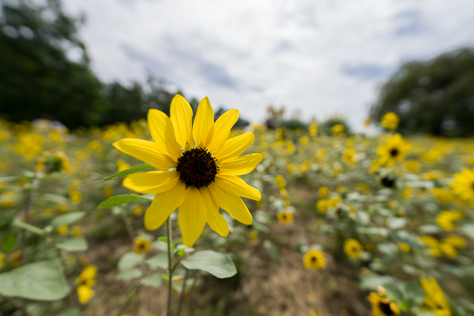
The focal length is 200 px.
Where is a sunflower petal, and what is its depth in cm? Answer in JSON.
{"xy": [146, 152], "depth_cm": 10.5}
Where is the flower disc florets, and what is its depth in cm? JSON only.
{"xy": [197, 167], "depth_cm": 12.4}
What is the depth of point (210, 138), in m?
0.128
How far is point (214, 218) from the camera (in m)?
0.115
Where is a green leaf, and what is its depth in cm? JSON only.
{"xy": [128, 172], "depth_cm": 9.7}
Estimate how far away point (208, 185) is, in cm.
13.0
